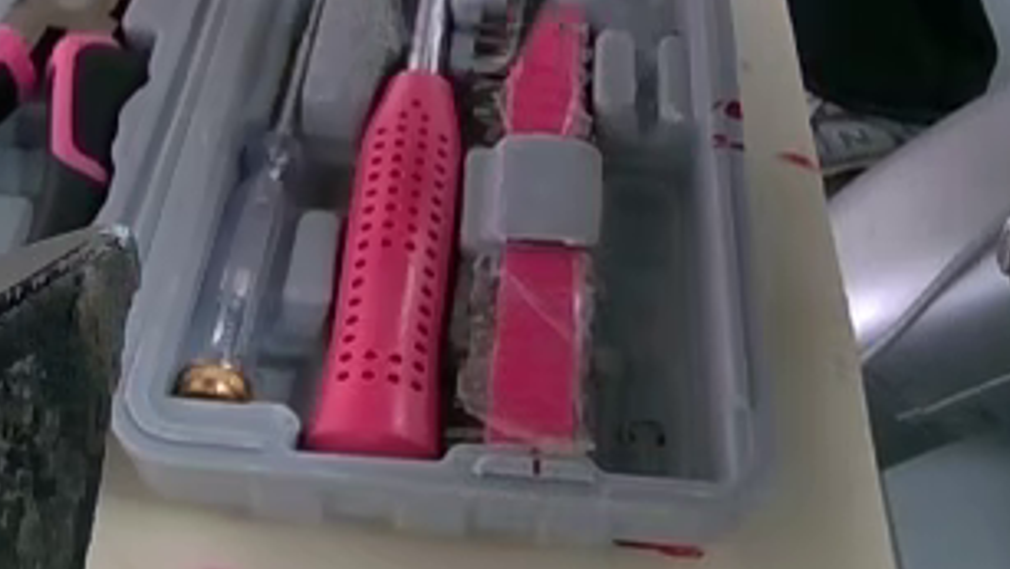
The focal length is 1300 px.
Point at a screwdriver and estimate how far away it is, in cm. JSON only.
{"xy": [376, 409], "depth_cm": 22.4}
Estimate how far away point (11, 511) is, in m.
0.076
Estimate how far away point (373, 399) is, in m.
0.225
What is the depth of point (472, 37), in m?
0.308
